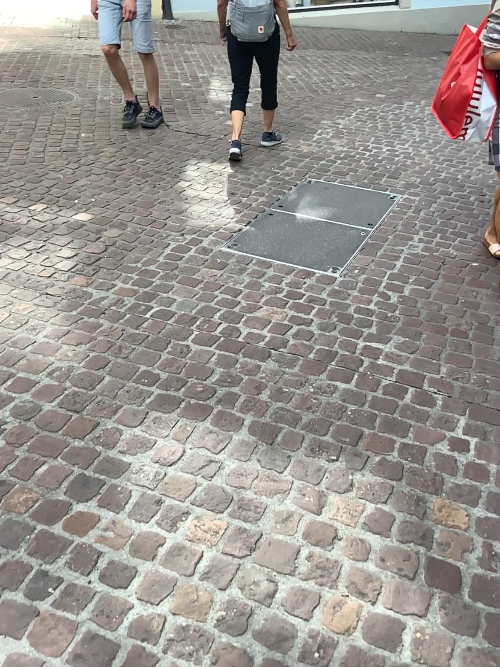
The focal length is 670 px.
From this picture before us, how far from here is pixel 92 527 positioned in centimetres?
184

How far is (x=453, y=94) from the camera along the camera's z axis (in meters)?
3.02

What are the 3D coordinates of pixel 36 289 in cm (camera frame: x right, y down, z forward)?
(-94, -19, 299)

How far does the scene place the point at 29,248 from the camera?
333 cm

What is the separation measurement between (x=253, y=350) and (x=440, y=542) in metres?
1.07

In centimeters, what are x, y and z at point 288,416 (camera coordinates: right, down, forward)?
(13, 28, 229)

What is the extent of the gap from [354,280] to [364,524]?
1.54 meters

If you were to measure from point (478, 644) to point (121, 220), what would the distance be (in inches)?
109

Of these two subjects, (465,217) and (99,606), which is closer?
(99,606)

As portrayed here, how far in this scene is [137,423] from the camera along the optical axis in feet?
7.31

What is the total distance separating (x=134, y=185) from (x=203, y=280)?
1.29 m

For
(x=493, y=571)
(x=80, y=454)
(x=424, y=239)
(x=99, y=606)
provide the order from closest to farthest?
(x=99, y=606) → (x=493, y=571) → (x=80, y=454) → (x=424, y=239)

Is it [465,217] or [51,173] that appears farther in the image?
[51,173]

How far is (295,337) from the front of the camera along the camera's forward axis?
272 centimetres

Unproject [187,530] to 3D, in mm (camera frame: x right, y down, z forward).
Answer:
(-170, 536, 1847)

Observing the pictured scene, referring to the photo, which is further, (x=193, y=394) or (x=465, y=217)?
(x=465, y=217)

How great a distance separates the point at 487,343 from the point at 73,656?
1.93m

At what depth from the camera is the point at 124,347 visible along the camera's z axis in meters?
2.61

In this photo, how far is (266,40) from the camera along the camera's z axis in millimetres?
4420

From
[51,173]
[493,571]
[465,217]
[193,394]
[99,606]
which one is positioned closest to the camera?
[99,606]

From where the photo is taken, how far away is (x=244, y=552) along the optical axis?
1788 millimetres

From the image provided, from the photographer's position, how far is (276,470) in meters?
2.06

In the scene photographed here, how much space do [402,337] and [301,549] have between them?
121 centimetres
